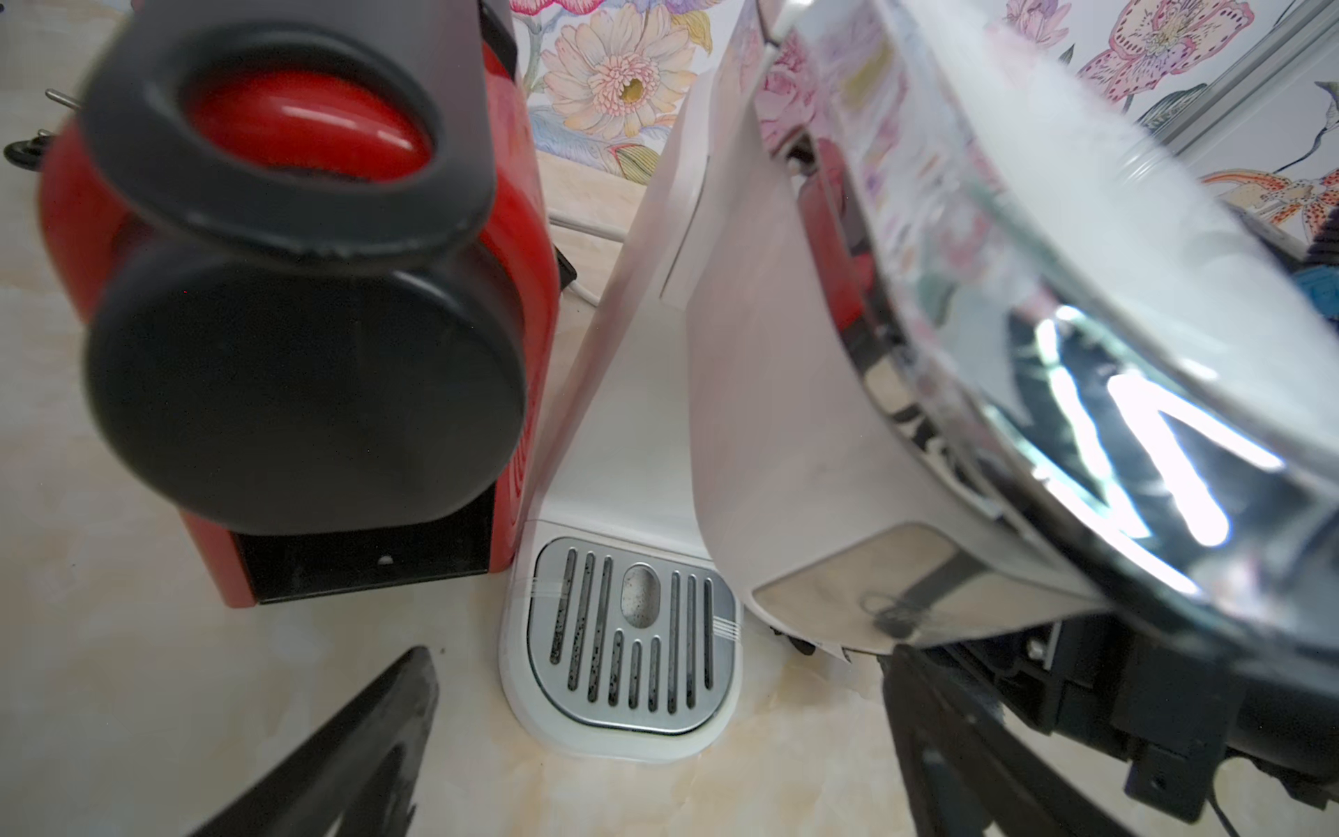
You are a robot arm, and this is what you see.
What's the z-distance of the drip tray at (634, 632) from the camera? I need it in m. 0.214m
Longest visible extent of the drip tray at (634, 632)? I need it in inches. 3.9in
